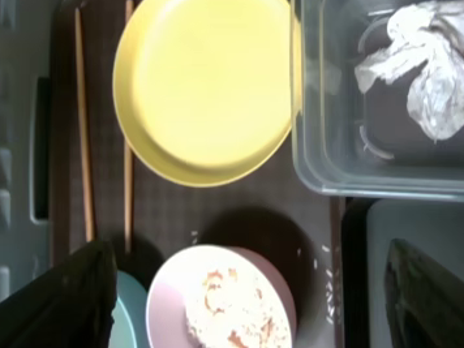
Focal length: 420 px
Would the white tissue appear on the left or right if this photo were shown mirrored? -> left
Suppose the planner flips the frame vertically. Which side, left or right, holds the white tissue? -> right
